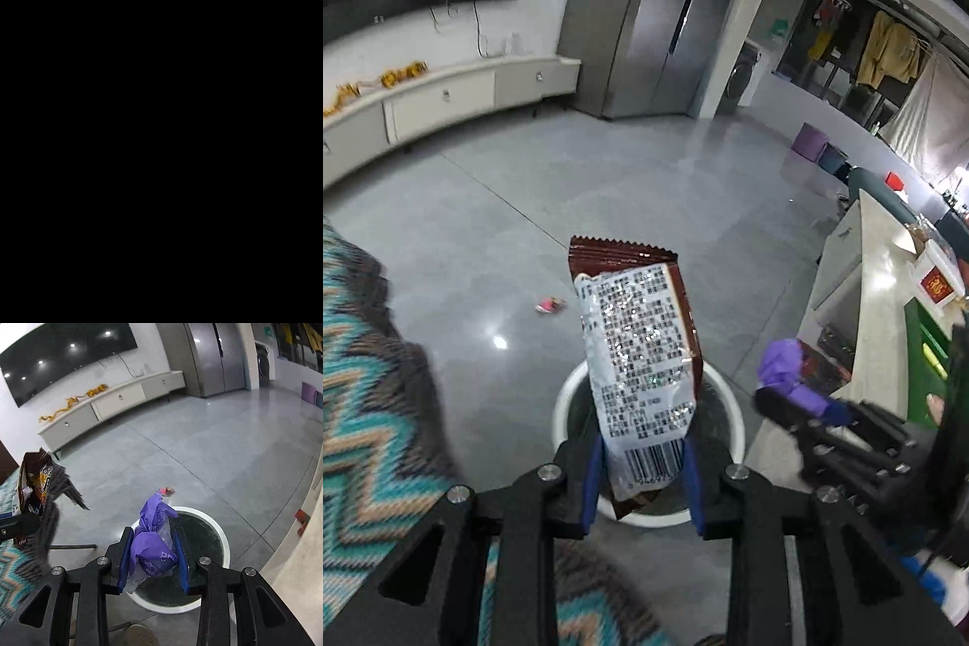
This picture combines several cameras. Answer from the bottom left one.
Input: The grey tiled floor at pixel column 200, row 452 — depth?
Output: 91.5 cm
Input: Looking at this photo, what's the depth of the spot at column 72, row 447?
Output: 150.9 cm
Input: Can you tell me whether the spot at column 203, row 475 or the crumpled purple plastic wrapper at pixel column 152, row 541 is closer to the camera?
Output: The crumpled purple plastic wrapper at pixel column 152, row 541
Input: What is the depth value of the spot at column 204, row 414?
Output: 130.5 cm
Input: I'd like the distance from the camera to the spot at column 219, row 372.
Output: 144.6 cm
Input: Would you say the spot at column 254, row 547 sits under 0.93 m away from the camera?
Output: Yes
